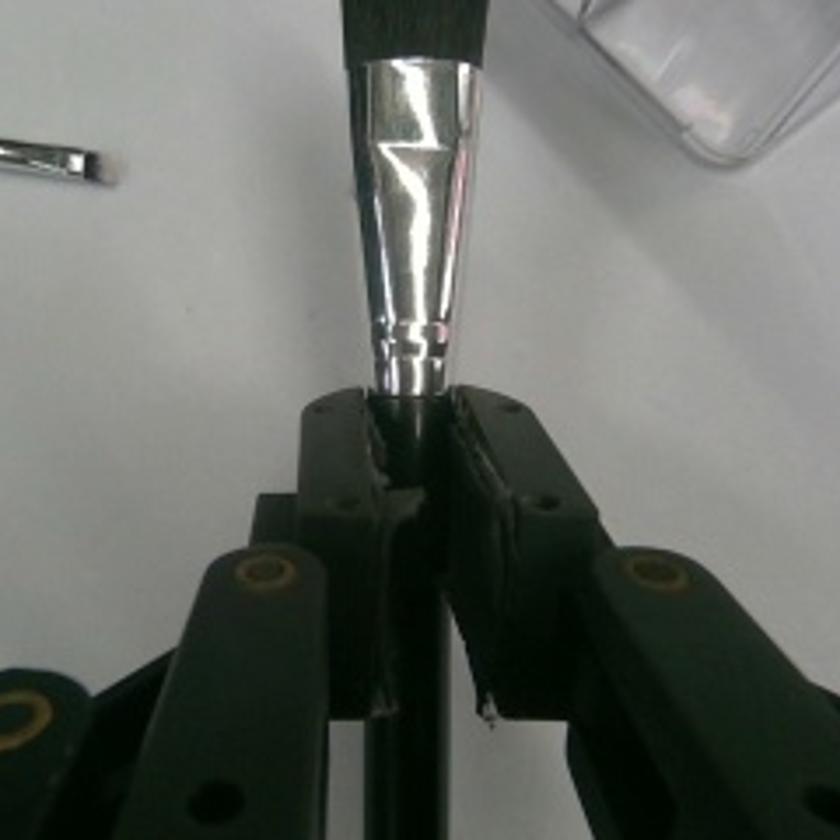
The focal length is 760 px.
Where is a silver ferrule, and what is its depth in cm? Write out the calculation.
Position in the image: (414, 96)
Opposite edges: (414, 61), (414, 393)
Apparent span = 393 - 61 = 332 px
Real span ~ 4.0 cm
Depth = focal length * real span / apparent span = 760 * 4.0 / 332 = 9.2 cm
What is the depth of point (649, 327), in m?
0.142
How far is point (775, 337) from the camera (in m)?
0.139
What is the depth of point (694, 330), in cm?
14.1
